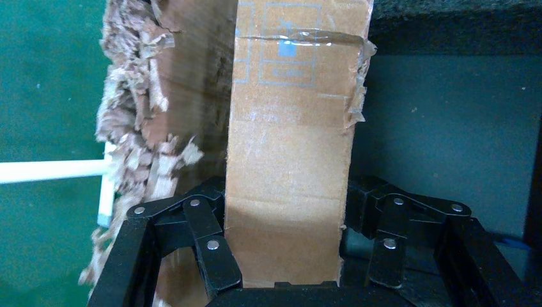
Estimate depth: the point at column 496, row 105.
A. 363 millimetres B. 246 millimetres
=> B
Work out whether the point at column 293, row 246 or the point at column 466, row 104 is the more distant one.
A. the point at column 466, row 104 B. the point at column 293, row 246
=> A
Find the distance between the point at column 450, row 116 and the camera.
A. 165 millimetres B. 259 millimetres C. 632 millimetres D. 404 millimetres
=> B
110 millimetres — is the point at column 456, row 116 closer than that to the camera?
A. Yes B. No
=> B
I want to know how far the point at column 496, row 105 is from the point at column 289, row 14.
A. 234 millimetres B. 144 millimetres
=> A
